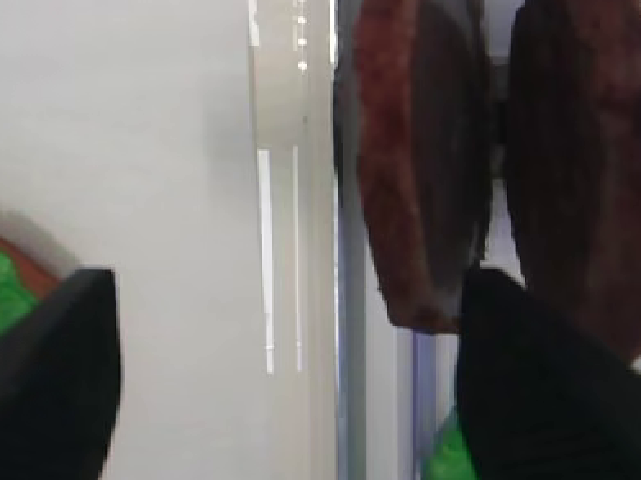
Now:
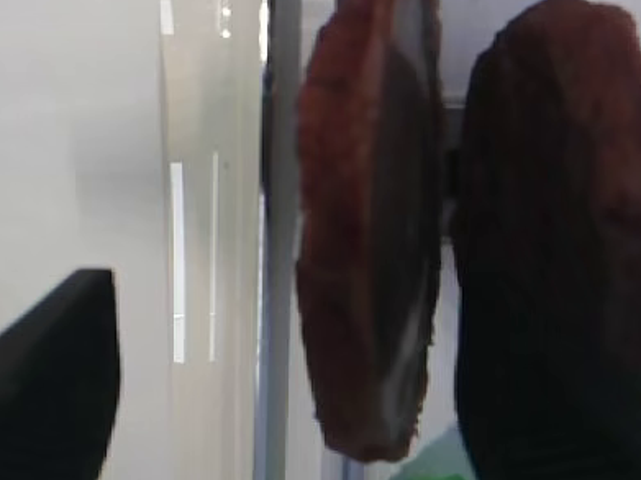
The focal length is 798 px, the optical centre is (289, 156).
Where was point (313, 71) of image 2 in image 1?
[365, 5]
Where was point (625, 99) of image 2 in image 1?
[617, 16]
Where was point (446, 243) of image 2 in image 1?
[499, 184]
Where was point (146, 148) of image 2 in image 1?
[238, 107]
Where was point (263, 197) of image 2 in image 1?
[337, 147]
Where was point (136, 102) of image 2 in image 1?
[230, 68]
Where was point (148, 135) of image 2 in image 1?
[240, 96]
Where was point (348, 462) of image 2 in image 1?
[419, 386]
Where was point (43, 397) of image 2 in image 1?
on the gripper
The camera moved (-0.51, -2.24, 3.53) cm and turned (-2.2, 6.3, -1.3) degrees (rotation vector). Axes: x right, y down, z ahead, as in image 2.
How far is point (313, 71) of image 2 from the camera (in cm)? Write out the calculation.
Same point in image 1: (365, 5)
Lens distortion: small
Corrected for the turn = (365, 5) rotated by (2.2, -6.3, 1.3) degrees = (281, -25)
Shift in y = -25 − 71 = -96 px
Pixels from centre = -25 − 156 = -181 px
Depth = (focal length × move down − pixels from centre × move ahead) / shift = (798 × (-2.24) − (-181) × 3.53) / (-96) = (-1787.52 − (-638.93)) / (-96) = -1148.59 / (-96) = 12.0 cm
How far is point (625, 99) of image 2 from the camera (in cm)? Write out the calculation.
Same point in image 1: (617, 16)
Lens distortion: small
Corrected for the turn = (617, 16) rotated by (2.2, -6.3, 1.3) degrees = (524, -4)
Shift in y = -4 − 99 = -103 px
Pixels from centre = -4 − 156 = -160 px
Depth = (focal length × move down − pixels from centre × move ahead) / shift = (798 × (-2.24) − (-160) × 3.53) / (-103) = (-1787.52 − (-564.8)) / (-103) = -1222.72 / (-103) = 11.9 cm
